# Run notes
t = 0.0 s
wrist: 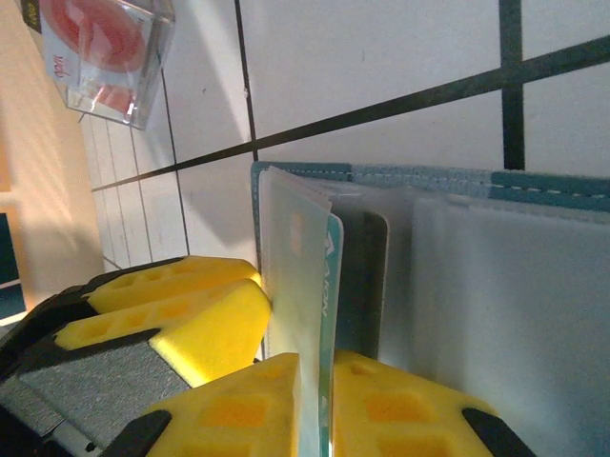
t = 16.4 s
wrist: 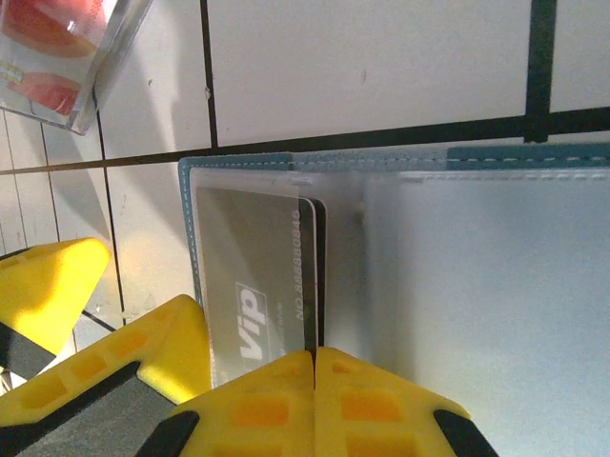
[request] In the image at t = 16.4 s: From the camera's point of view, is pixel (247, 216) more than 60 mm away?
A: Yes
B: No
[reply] A
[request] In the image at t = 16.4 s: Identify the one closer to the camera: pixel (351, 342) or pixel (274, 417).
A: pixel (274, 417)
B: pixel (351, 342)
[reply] A
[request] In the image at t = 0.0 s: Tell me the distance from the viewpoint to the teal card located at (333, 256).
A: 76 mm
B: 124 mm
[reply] A
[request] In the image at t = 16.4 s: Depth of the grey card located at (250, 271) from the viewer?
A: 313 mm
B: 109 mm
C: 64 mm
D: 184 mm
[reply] B
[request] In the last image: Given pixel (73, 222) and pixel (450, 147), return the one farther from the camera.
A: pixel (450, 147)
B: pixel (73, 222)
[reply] B
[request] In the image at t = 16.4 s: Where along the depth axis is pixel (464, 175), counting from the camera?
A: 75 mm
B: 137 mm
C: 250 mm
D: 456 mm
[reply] A
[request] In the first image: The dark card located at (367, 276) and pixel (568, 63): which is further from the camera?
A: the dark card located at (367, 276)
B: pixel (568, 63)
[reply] A
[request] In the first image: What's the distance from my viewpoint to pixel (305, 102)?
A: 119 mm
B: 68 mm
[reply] A
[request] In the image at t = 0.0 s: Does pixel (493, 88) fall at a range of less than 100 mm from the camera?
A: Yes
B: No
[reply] A
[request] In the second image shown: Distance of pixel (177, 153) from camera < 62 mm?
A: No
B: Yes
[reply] A
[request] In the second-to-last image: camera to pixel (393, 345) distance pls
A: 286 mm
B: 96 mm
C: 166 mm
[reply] B
